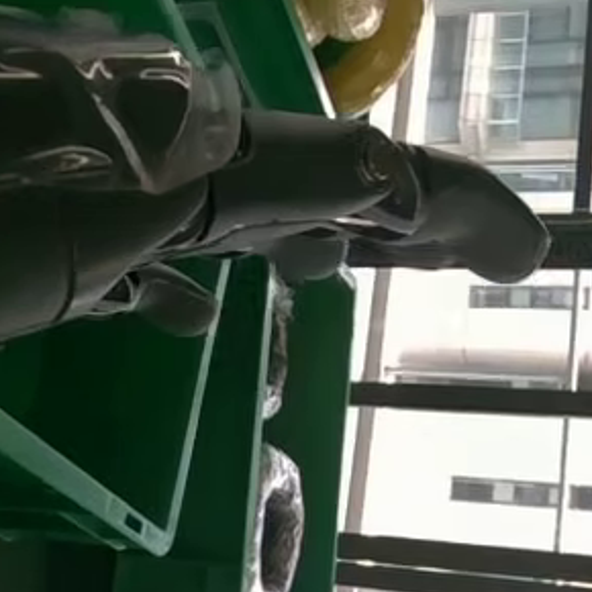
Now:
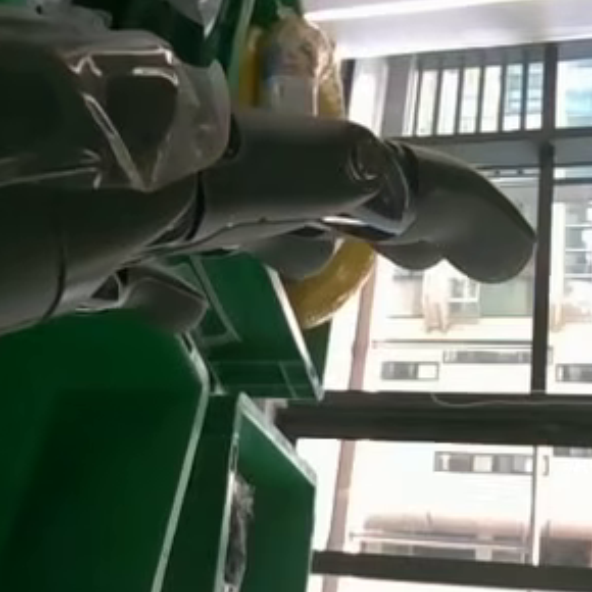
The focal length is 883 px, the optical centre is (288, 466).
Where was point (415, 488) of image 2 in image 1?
[450, 323]
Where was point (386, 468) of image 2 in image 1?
[422, 300]
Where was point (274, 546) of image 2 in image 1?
[314, 355]
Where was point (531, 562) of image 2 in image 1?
[569, 389]
